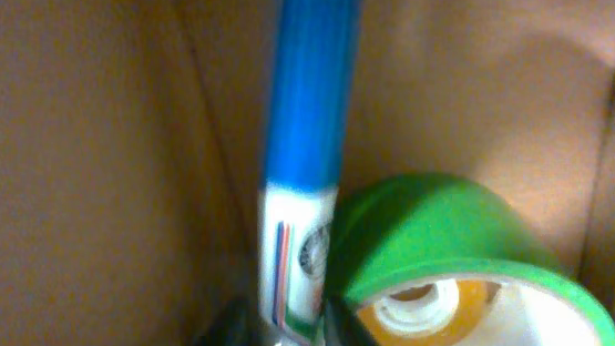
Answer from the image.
Relative to the camera, the surface at column 365, row 257 sits at a depth of 9.8 centimeters.
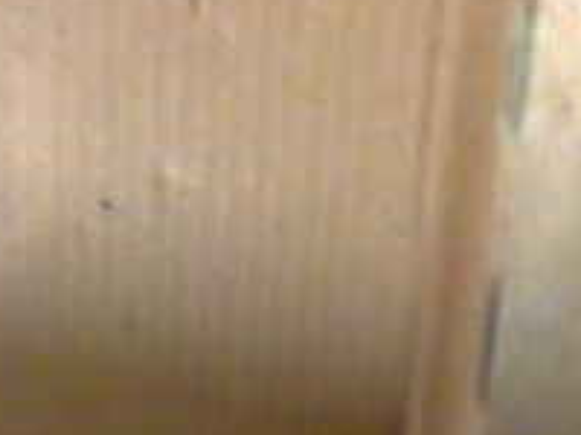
Relative to the camera, the surface at column 111, row 59 sits at a depth of 13.9 centimeters.
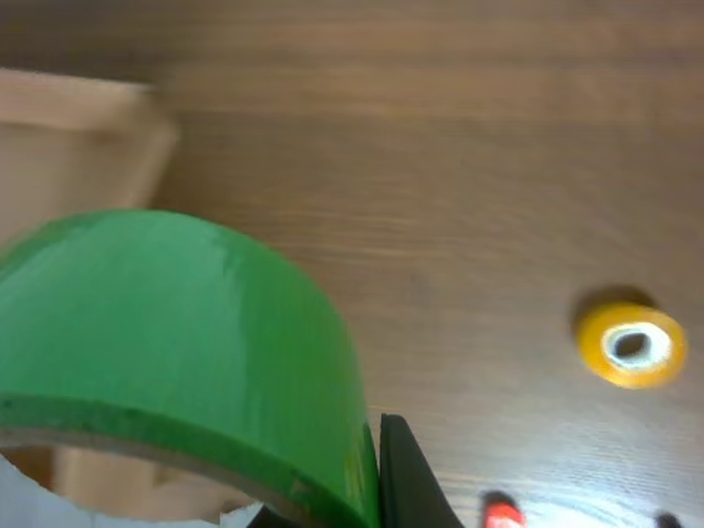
Relative to the camera, the surface at column 116, row 37 sits at a depth of 34.6 centimeters.
